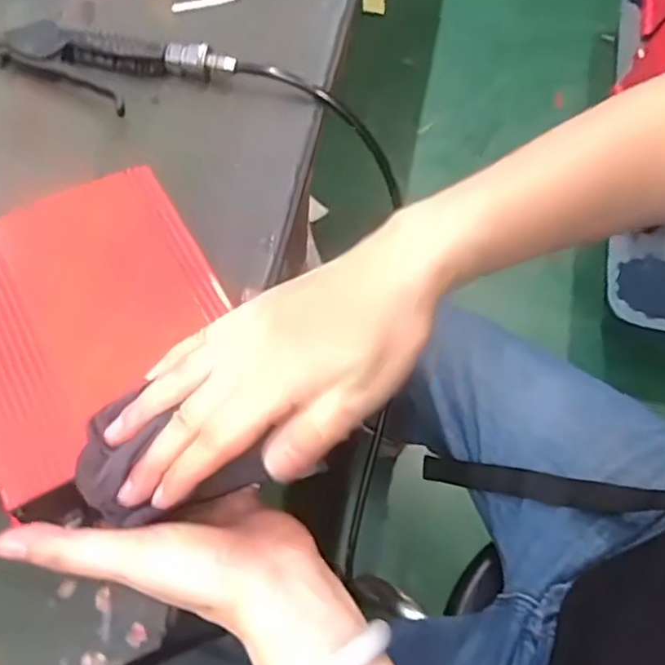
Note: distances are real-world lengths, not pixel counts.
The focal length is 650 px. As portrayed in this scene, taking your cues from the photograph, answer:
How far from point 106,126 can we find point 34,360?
22.7 cm

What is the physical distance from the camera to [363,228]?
1.385 m

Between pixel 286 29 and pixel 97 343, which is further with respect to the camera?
pixel 286 29

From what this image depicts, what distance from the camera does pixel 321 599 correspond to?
290 millimetres

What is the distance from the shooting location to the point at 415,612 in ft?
3.087

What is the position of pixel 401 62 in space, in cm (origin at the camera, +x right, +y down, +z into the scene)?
(15.6, -61.8, 156.4)

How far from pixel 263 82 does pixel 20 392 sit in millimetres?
314

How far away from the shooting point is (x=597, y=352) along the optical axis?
1.204 meters

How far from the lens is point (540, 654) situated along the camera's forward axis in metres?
0.461

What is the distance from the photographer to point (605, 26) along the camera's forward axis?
5.552 ft

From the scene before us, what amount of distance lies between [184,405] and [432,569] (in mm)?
869

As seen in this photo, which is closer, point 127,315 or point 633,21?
point 127,315

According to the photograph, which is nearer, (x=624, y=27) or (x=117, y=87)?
(x=117, y=87)

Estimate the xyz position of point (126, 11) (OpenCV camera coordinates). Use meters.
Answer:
(-0.170, -0.263, 0.547)

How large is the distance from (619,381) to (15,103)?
1.085 meters

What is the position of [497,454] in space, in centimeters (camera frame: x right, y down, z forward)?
(14.8, 11.2, 59.7)

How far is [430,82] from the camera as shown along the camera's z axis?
1.548 meters

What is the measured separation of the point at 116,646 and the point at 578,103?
161.4cm

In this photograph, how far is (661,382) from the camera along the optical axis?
1.197 meters

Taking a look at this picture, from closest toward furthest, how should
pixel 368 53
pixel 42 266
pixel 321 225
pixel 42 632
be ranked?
pixel 42 632
pixel 42 266
pixel 321 225
pixel 368 53

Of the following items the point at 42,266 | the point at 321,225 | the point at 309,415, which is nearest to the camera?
the point at 309,415

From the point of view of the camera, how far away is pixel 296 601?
282mm

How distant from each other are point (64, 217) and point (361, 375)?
0.209 metres
